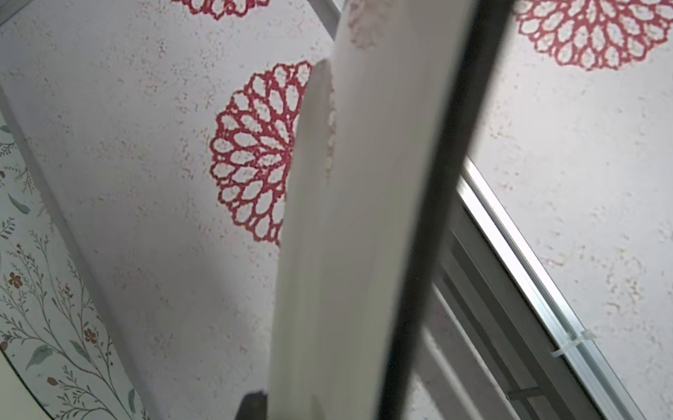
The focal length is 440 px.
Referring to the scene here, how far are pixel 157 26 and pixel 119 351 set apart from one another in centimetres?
37.2

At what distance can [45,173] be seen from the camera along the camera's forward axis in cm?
53.6

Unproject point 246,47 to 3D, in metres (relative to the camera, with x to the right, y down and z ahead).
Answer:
(-0.112, -0.189, 0.517)

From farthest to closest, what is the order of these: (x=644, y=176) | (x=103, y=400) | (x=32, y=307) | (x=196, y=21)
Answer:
(x=196, y=21) → (x=644, y=176) → (x=103, y=400) → (x=32, y=307)

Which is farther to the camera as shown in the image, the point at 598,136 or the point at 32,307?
the point at 598,136

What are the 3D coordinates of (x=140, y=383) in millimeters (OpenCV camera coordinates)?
(-229, 187, 507)

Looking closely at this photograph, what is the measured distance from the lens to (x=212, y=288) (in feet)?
1.71

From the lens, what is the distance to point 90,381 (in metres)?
0.42

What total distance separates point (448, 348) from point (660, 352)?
0.654ft

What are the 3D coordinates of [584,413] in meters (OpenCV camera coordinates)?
(0.227, 0.174, 0.444)

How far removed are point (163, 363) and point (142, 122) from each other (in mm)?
278

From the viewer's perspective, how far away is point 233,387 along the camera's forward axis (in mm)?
521

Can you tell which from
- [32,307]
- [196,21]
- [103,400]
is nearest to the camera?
[32,307]

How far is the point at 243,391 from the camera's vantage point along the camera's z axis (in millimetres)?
520

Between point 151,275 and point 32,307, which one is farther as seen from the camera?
point 151,275

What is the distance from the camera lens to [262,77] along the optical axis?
0.52 metres

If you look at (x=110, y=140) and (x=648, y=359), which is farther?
(x=110, y=140)

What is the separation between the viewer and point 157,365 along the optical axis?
0.53m

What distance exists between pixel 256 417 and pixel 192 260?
46.7cm

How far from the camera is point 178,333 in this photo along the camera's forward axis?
0.53 metres

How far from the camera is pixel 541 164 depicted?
482mm

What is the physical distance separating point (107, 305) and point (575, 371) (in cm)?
50.9

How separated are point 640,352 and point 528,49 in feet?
1.01
